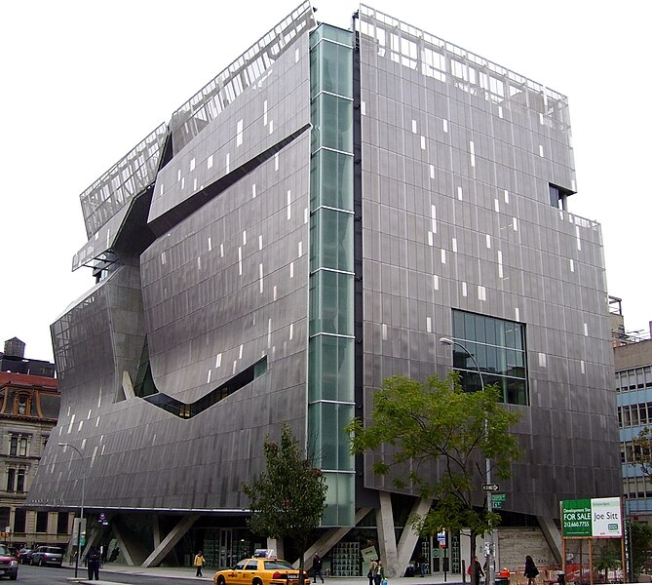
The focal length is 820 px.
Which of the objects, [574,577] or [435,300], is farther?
[435,300]

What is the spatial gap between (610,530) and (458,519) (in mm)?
6627

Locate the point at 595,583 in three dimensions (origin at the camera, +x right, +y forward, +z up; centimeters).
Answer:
(1292, 3922, -1393)

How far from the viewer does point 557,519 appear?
6075cm

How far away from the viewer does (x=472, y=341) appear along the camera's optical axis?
59.2 metres

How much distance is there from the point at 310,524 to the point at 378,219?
77.5ft

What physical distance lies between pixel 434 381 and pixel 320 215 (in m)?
19.6

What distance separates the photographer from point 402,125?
5969cm

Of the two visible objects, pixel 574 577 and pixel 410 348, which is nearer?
pixel 574 577

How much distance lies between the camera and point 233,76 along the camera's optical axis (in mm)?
67125

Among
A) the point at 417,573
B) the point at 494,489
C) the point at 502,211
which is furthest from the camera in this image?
the point at 502,211

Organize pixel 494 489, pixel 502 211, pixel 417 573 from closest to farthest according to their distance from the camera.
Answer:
pixel 494 489 → pixel 417 573 → pixel 502 211

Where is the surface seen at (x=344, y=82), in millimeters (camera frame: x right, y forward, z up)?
(1300, 57531, 14749)

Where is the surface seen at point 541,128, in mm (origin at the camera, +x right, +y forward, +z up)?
(18255, 69438, 13918)

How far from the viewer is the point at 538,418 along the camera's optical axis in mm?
61031

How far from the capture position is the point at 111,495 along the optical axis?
7131 centimetres

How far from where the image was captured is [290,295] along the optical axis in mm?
54656

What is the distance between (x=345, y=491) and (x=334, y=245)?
622 inches

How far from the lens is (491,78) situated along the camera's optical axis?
67.0 metres

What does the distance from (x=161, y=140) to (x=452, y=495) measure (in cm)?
5220

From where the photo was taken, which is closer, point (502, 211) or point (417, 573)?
point (417, 573)

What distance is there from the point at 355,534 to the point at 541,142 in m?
36.3

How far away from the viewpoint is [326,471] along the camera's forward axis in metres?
49.9
